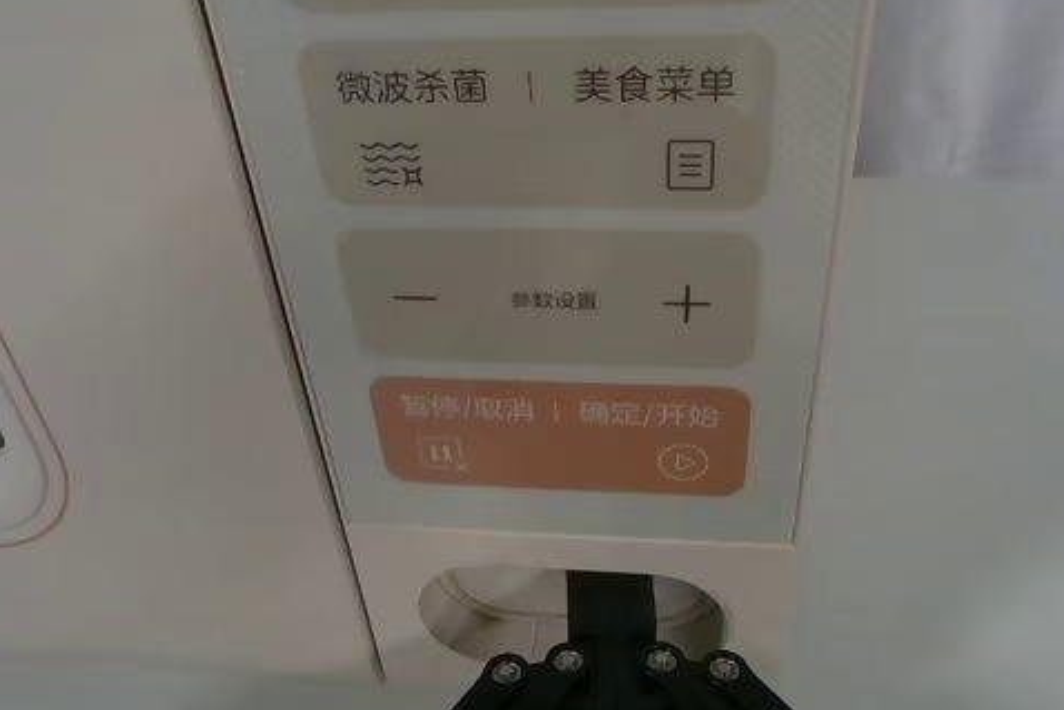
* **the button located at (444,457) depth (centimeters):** 14
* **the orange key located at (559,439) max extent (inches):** 2
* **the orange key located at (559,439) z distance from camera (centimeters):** 14
